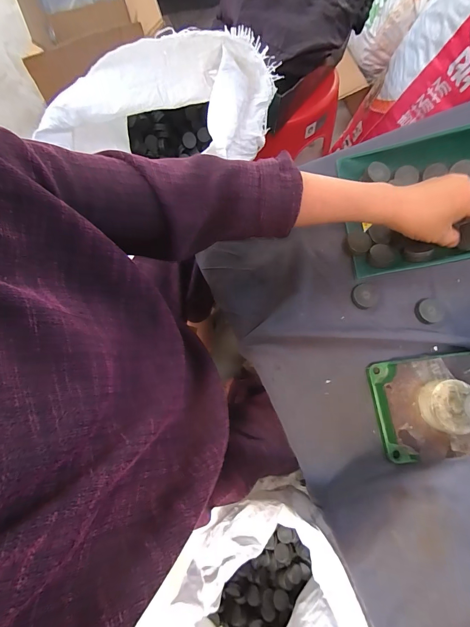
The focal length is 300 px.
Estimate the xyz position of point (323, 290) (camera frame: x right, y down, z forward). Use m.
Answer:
(0.121, -0.032, 0.409)

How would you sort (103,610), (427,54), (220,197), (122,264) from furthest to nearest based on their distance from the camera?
(427,54), (220,197), (122,264), (103,610)

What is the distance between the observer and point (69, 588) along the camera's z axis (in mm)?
182

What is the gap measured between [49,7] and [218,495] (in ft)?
4.692

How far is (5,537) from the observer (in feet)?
0.463

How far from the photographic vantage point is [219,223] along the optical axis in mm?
317

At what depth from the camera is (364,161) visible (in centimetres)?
42.9

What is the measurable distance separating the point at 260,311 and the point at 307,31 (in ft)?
1.978

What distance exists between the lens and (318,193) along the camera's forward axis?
1.071 feet

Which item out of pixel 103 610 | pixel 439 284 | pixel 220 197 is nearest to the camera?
pixel 103 610

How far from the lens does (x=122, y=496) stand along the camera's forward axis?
0.748ft

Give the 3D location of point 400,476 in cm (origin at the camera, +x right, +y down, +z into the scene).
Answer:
(19.3, 19.0, 35.0)

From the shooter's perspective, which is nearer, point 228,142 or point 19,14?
point 228,142

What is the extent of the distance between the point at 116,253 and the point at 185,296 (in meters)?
0.268

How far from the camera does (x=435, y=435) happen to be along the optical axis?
1.109ft

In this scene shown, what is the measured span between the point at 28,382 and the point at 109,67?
0.527m

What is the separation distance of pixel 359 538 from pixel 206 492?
8.18 inches

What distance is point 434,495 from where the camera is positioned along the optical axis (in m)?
0.347

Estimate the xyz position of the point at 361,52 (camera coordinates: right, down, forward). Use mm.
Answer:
(403, -834, 957)

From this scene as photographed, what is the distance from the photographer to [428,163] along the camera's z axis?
1.360 feet

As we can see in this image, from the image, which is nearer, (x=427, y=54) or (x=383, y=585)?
(x=383, y=585)

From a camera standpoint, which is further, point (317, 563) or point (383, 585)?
point (317, 563)

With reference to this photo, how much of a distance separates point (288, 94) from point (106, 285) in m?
0.639
